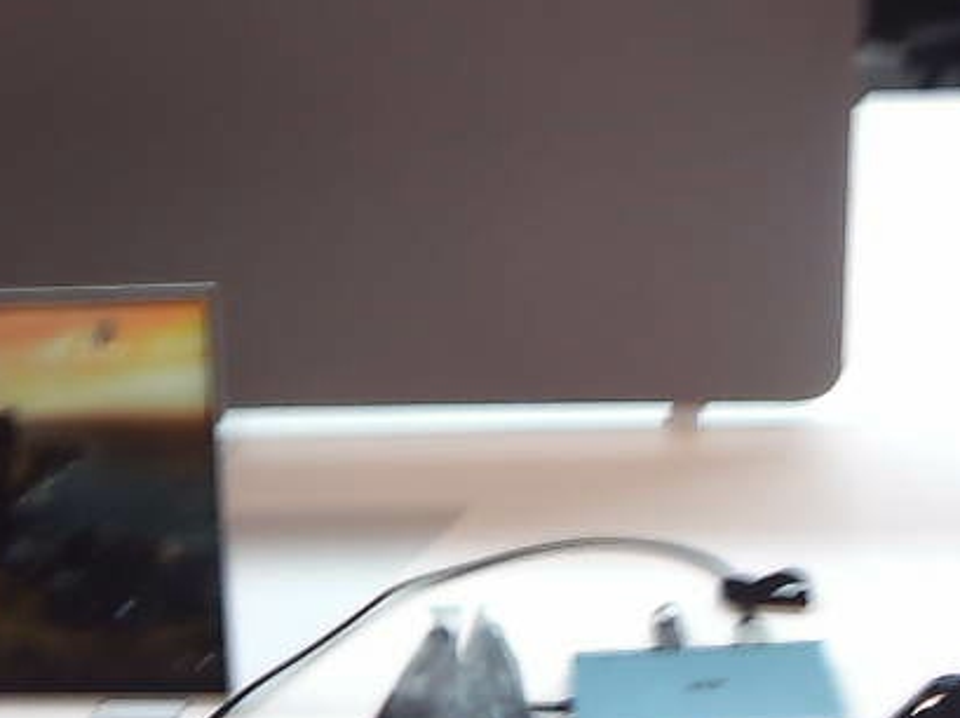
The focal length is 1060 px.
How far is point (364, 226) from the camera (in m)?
0.634
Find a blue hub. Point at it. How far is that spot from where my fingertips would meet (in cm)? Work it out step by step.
Where the fingertips would meet: at (456, 637), depth ≈ 9.6 cm
Blue hub: at (710, 700), depth ≈ 47.7 cm
Ahead = object depth − fingertip depth = 47.7 − 9.6 = 38.1 cm
Right of the fingertips ≈ 7.7 cm
Down from the fingertips ≈ 17.6 cm
Straight-line distance = √(ahead² + right² + down²) = √(38.1² + 7.7² + 17.6²) = 42.7 cm
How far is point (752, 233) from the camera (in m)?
0.629
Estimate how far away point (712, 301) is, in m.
0.649
